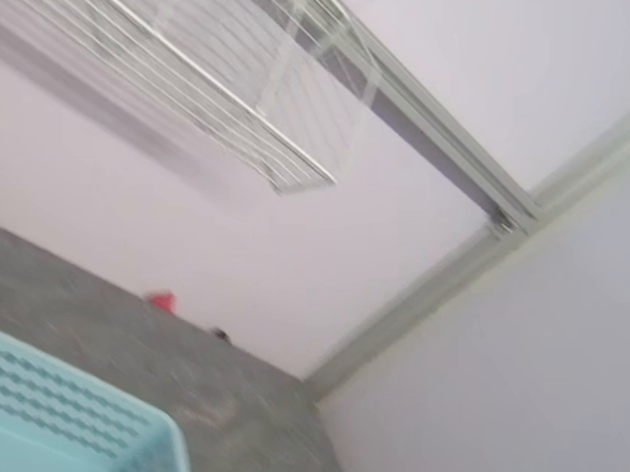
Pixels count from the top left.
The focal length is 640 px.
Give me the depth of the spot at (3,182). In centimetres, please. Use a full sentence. From the lens, the spot at (3,182) is about 62.5 cm away.
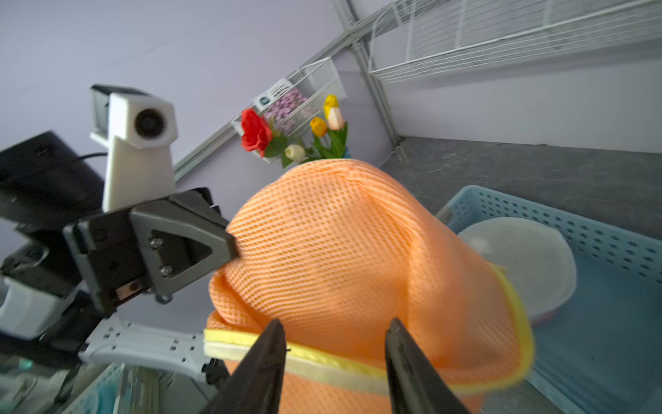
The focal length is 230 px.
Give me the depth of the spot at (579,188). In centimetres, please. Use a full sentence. From the lens, the spot at (579,188) is about 43.0 cm away.
